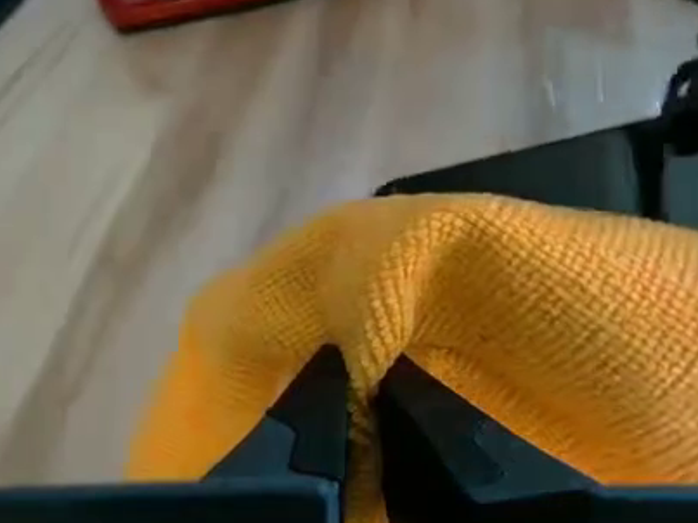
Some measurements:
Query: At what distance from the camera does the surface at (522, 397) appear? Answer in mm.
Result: Approx. 101 millimetres
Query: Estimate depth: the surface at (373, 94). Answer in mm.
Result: Approx. 281 millimetres
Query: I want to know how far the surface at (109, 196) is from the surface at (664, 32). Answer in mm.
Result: Approx. 332 millimetres
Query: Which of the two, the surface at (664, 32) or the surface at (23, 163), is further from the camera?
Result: The surface at (664, 32)
